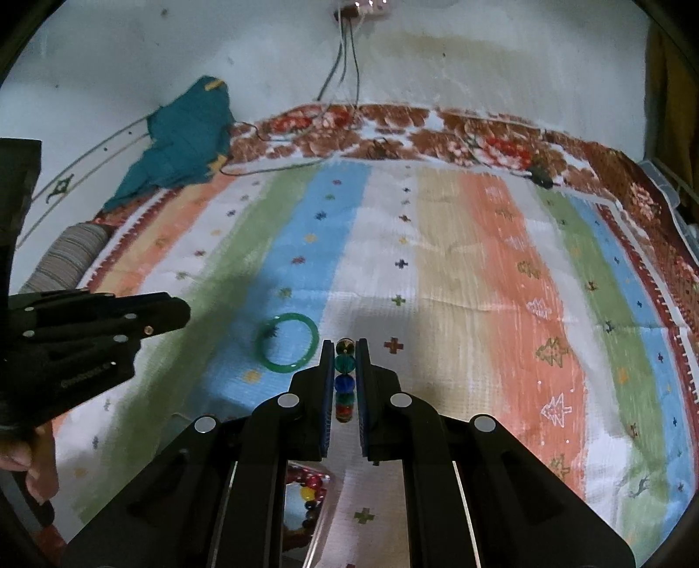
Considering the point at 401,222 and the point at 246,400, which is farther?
the point at 401,222

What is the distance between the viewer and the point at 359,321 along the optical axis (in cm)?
29.2

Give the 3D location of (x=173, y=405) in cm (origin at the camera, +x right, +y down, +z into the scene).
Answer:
(-19.2, 13.2, 22.7)

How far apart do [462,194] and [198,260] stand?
49.1cm

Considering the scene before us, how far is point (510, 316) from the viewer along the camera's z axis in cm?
27.4

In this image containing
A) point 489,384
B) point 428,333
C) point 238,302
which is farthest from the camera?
point 238,302

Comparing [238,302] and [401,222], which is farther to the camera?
[401,222]

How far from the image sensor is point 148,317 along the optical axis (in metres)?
0.12

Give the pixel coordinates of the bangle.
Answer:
(287, 343)

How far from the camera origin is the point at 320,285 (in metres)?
0.34

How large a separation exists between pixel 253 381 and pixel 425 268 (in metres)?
0.25

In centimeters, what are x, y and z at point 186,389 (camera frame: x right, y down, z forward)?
(-18.0, 11.6, 24.3)

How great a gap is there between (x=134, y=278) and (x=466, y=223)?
59.5 centimetres

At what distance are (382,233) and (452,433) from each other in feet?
1.14

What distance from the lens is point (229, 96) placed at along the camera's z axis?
0.78m

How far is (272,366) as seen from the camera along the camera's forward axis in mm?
267

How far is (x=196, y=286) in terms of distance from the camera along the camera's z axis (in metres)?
0.35

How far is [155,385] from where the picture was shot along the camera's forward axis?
0.24 m
